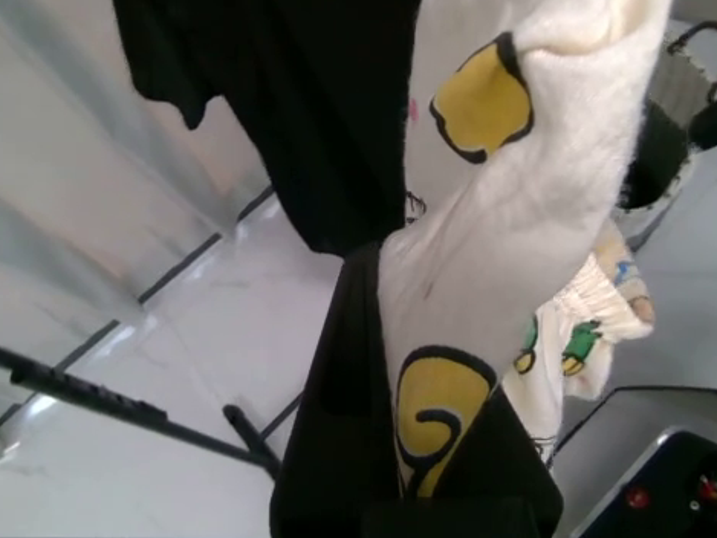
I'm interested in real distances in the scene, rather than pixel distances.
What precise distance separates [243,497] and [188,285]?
67.1 centimetres

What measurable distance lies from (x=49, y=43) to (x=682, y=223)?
58.94 inches

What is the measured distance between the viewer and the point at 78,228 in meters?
1.30

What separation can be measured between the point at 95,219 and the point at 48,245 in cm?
13.6

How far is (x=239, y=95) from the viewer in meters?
0.67

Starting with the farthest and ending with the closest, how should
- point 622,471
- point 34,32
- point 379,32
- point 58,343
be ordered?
point 58,343
point 34,32
point 622,471
point 379,32

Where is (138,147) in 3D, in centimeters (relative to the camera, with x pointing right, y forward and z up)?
(-56.4, 124.4, 31.1)

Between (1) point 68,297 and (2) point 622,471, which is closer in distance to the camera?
(2) point 622,471

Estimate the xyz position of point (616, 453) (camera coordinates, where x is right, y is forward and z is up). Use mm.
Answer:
(420, 808, -301)

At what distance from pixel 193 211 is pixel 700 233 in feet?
4.36

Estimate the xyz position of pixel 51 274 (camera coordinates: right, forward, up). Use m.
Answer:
(-0.806, 1.258, -0.015)

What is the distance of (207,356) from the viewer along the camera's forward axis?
1.40 meters

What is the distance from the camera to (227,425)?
1.28 m

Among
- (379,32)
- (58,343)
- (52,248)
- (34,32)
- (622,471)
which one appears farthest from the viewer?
(58,343)

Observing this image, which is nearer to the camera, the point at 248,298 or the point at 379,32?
the point at 379,32

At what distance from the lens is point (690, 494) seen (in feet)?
2.60

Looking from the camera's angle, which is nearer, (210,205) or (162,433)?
(162,433)

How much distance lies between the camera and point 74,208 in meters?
1.26

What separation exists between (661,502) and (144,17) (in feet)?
3.26

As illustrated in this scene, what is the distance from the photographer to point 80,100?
43.75 inches

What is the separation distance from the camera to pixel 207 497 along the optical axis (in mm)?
1200

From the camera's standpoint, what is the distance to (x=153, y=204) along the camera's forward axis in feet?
4.59

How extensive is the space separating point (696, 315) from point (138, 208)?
56.24 inches
